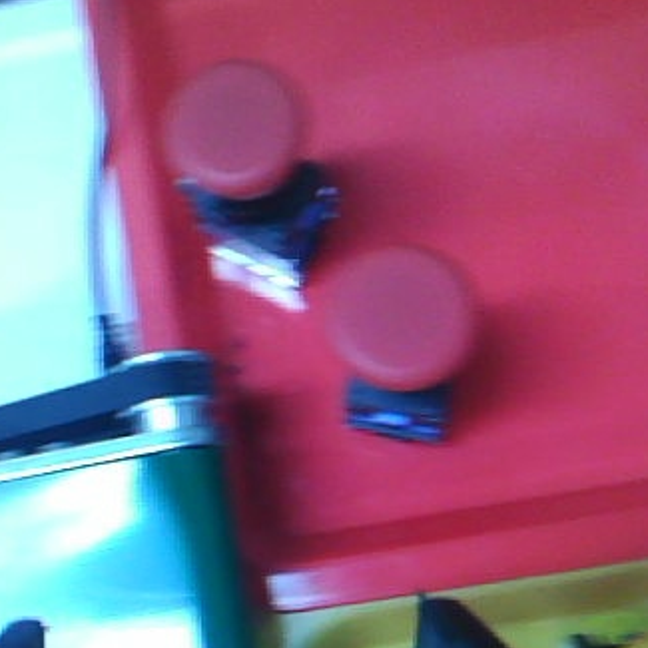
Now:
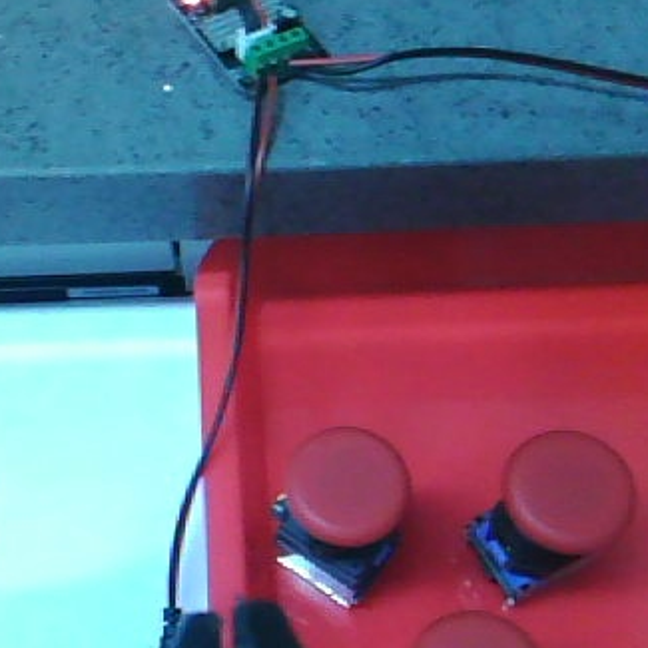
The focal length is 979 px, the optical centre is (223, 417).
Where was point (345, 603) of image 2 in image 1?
[291, 282]
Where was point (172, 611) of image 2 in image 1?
[101, 318]
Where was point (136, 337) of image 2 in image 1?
[36, 36]
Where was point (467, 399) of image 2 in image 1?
[411, 36]
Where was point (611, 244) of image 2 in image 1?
out of view
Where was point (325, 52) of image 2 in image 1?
out of view
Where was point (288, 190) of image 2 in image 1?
out of view
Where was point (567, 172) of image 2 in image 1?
out of view
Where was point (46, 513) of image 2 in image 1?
out of view
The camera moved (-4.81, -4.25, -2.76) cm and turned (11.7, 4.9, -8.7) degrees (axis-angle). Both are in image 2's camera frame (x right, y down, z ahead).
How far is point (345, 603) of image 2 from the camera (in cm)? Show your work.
In image 1: (291, 282)
Lens distortion: small
Without the rotation = (291, 282) rotated by (-11.7, -4.9, 8.7) degrees = (211, 488)
Disparity in x = 211 - 345 = -134 px
Pixels from centre = 211 - 223 = -12 px
Depth = (focal length · move right - pixels from centre · move ahead) / disparity = (979 · (-4.81) - (-12) · (-2.76)) / (-134) = (-4708.99 - 33.12) / (-134) = -4742.11 / (-134) = 35.4 cm
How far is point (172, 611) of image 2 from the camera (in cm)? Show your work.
In image 1: (101, 318)
Lens distortion: small
Without the rotation = (101, 318) rotated by (-11.7, -4.9, 8.7) degrees = (17, 494)
Disparity in x = 17 - 172 = -155 px
Pixels from centre = 17 - 223 = -206 px
Depth = (focal length · move right - pixels from centre · move ahead) / disparity = (979 · (-4.81) - (-206) · (-2.76)) / (-155) = (-4708.99 - 568.56) / (-155) = -5277.55 / (-155) = 34.0 cm
